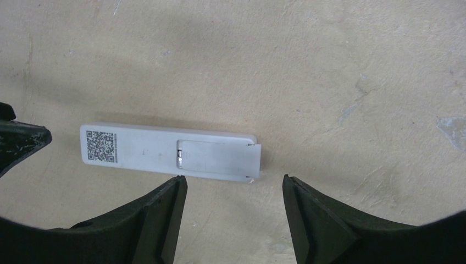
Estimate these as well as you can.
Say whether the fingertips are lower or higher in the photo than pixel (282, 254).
In the photo, the fingertips appear higher than pixel (282, 254).
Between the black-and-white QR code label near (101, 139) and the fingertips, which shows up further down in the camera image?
The fingertips are further down in the camera image.
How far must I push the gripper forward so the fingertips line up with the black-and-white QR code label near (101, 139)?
Estimated 5.0 centimetres.
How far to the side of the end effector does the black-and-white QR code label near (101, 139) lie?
Just about 11.1 centimetres to the left.
